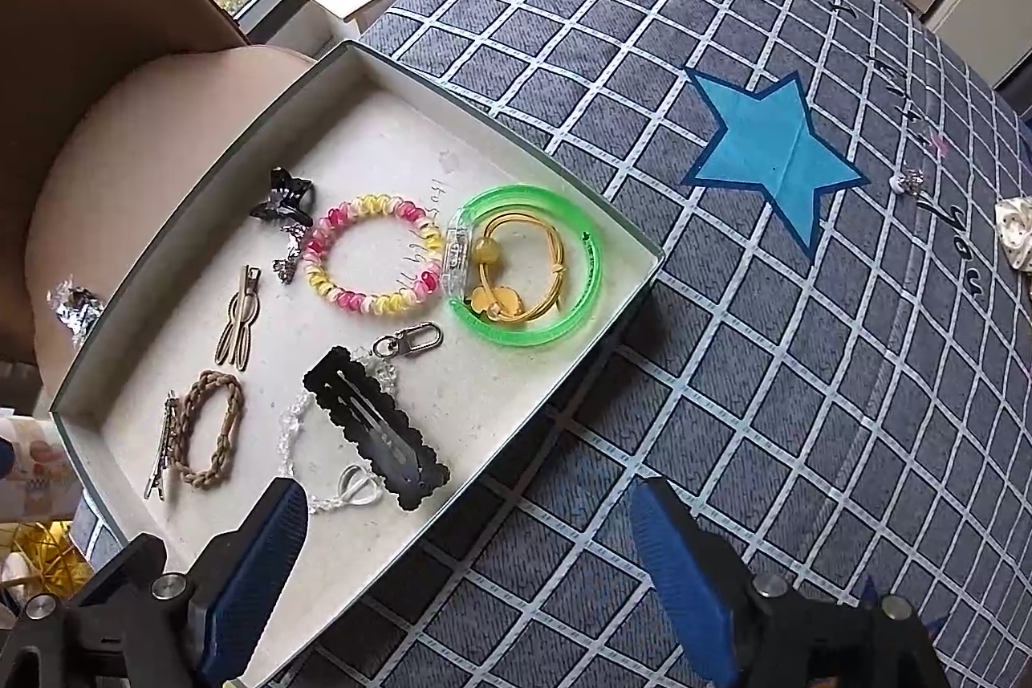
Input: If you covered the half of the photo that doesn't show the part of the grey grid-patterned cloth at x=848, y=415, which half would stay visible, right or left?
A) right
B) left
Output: A
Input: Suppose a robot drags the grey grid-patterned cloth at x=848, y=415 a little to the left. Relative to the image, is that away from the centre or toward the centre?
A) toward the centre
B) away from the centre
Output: A
